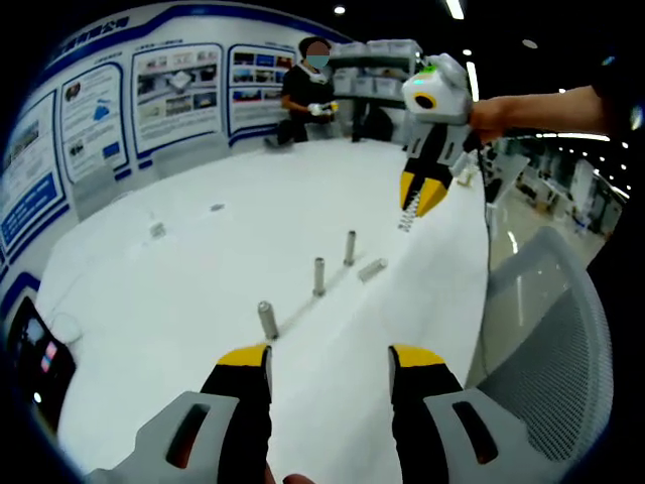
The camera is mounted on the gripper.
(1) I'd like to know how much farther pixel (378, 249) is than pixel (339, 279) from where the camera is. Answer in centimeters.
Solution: 6.6 cm
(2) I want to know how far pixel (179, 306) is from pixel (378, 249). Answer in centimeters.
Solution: 33.8 cm
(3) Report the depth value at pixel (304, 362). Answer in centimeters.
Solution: 20.4 cm
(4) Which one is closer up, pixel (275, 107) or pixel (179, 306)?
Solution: Pixel (179, 306)
